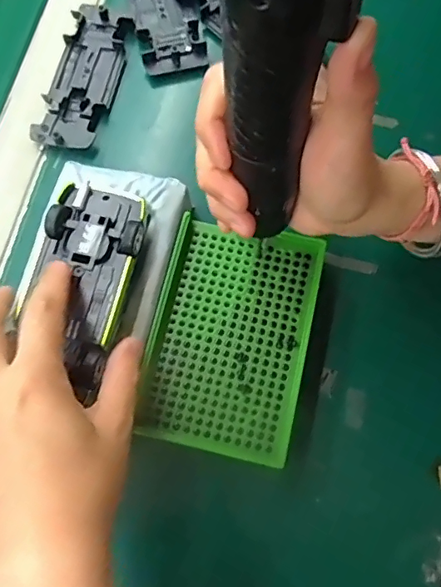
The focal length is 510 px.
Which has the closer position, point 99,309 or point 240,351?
point 99,309

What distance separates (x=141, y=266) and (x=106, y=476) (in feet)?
0.43

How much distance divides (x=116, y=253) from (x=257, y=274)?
89 millimetres

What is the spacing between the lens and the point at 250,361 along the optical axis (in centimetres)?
30.0

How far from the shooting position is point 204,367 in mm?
299

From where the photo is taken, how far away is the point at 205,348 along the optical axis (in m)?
0.30

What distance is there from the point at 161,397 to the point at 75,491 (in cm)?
9.7

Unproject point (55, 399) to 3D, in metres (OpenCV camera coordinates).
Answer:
(-0.071, 0.046, 0.215)

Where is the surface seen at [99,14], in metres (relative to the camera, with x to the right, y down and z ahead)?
(-0.092, -0.211, 0.390)

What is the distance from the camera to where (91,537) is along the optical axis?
7.87 inches

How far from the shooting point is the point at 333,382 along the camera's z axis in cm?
30.9

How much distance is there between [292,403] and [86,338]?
122 mm

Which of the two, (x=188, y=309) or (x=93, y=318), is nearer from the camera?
(x=93, y=318)

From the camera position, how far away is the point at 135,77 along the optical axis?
1.253 ft

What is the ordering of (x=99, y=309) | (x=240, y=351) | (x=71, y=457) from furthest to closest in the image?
(x=240, y=351) > (x=99, y=309) > (x=71, y=457)

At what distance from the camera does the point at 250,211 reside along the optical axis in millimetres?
250

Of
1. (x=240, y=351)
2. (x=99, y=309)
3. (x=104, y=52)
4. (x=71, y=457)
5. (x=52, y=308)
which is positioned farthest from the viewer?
(x=104, y=52)

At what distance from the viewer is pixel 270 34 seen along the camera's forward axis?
0.527 ft

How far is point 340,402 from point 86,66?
0.980 feet

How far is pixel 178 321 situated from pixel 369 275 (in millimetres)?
127

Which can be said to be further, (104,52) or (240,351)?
(104,52)

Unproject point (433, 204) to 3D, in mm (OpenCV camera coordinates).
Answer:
(108, -45, 260)

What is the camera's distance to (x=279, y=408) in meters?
0.29
